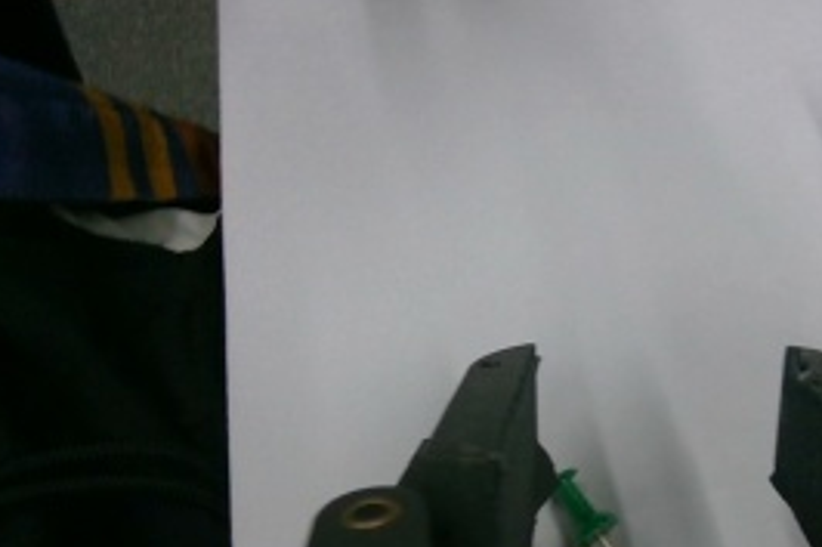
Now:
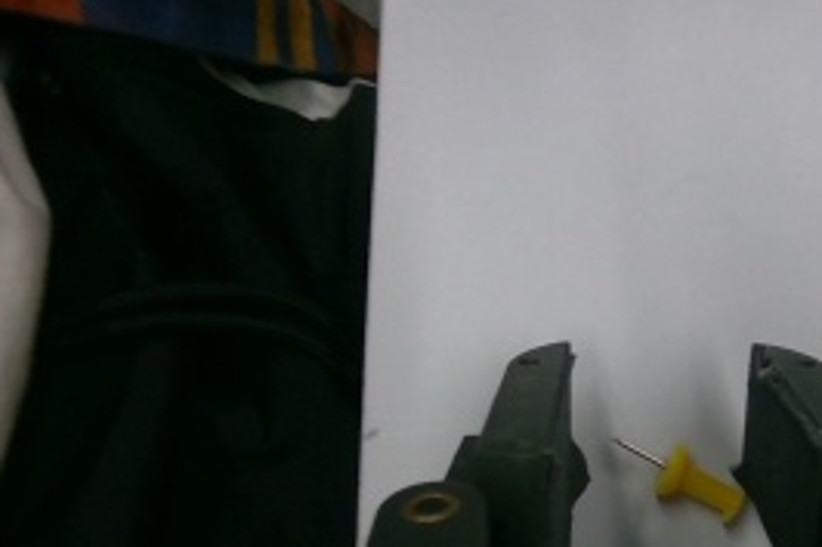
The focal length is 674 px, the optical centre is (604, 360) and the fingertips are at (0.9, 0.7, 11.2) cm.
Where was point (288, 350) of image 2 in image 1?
[169, 503]
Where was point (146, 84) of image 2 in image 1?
out of view
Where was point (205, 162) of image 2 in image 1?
[62, 318]
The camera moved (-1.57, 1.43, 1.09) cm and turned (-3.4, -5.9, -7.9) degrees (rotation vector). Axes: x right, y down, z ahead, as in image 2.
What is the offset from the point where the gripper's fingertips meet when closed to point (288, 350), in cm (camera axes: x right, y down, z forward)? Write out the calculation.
Match in image 1: (169, 503)
Lens distortion: small
With the camera's turn undone = (169, 503) rotated by (3.4, 5.9, 7.9) degrees = (253, 402)
Parallax in y = 402 - 350 = 52 px
Pixels from centre = 402 - 360 = 42 px
Depth = (focal length × move down - pixels from centre × move ahead) / parallax = (674 × 1.43 - 42 × 1.09) / 52 = (963.82 - 45.78) / 52 = 918.04 / 52 = 17.7 cm
Right of the camera = (x - centre x) × depth / focal length = (288 - 604) × 17.7 / 674 = -8.3 cm
Down from the camera = (y - centre y) × depth / focal length = (350 - 360) × 17.7 / 674 = -0.3 cm
Offset = (right, down, depth) - fingertips = (-8.3, -0.3, 17.7) - (0.9, 0.7, 11.2) = (-9.2, -1.0, 6.5) cm
Between the fingers? no
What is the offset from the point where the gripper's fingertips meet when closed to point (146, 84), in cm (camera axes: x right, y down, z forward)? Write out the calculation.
Match in image 1: out of view, so can't triangulate
Estimated depth ≈ 19.7 cm
Right of the camera = (x - centre x) × depth / focal length = (146 - 604) × 19.7 / 674 = -13.4 cm
Down from the camera = (y - centre y) × depth / focal length = (84 - 360) × 19.7 / 674 = -8.1 cm
Offset = (right, down, depth) - fingertips = (-13.4, -8.1, 19.7) - (0.9, 0.7, 11.2) = (-14.3, -8.8, 8.5) cm
Between the fingers? no
